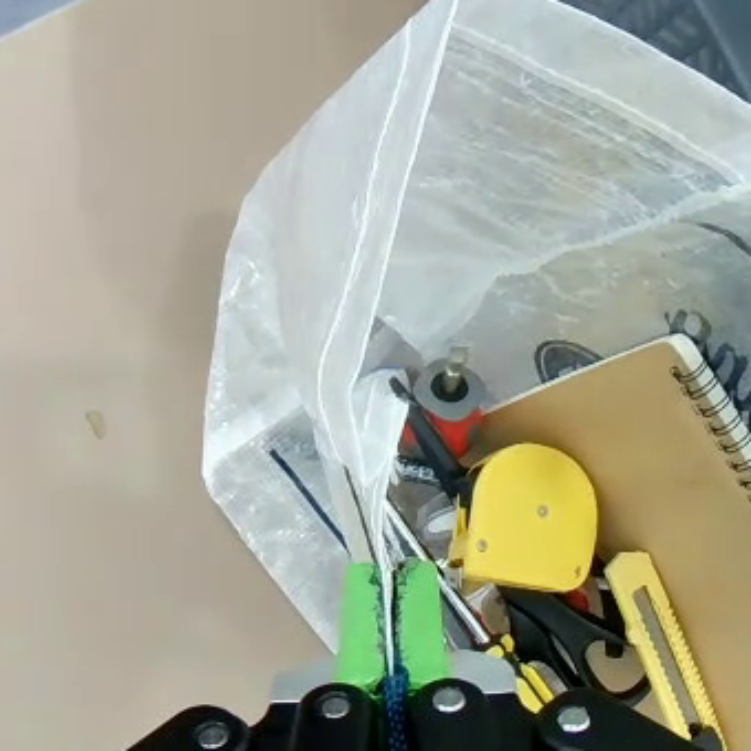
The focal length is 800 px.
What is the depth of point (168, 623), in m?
0.352
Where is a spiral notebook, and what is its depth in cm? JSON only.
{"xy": [710, 542], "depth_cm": 29.6}
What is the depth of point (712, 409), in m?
0.263
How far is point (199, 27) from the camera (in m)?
0.355
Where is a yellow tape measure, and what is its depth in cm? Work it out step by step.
Location: (529, 520)
Endpoints: (519, 589), (534, 444)
Size in the image = √((534 - 519)² + (589 - 444)²) = 146 px
Actual size ≈ 5.9 cm
Depth = focal length · actual size / size in the image = 800 · 5.9 / 146 = 32.3 cm
